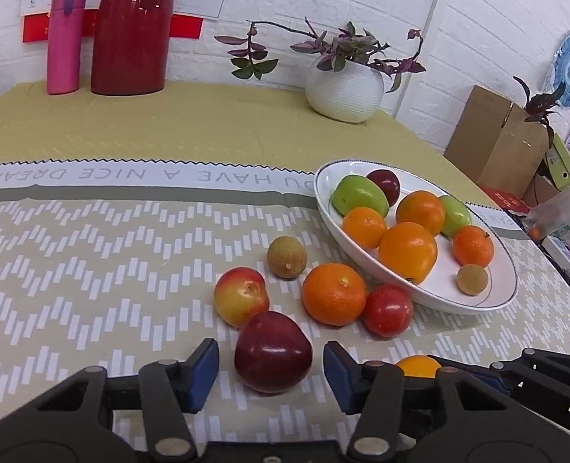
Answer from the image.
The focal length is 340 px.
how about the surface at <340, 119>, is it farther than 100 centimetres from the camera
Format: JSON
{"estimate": false}

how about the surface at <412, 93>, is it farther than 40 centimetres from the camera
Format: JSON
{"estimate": true}

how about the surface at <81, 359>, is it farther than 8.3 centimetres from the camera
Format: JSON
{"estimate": true}

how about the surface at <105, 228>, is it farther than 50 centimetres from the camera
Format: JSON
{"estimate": false}

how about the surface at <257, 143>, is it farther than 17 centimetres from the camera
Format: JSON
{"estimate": true}

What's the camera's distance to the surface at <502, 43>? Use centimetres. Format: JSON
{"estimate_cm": 67.7}

